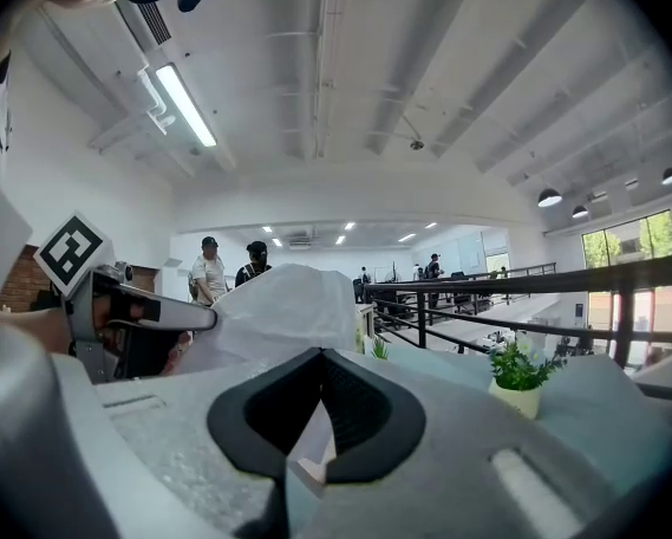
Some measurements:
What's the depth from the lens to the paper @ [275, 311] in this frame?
From the viewpoint of this photo, the paper @ [275, 311] is 205mm away.
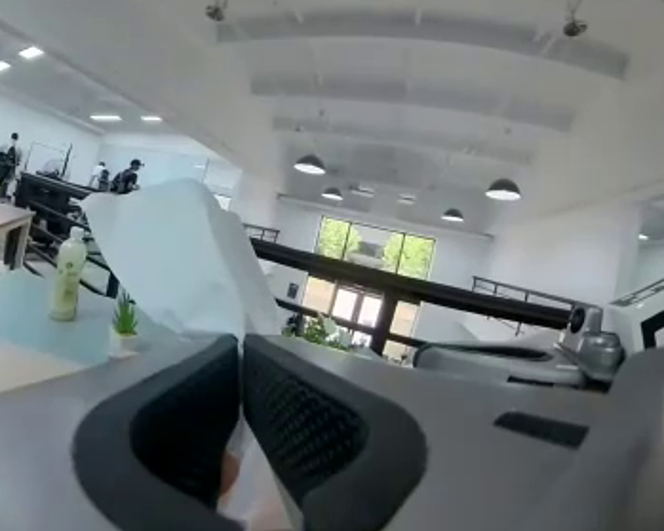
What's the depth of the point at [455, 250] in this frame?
From the viewpoint of this photo, the point at [455, 250] is 7207mm away.
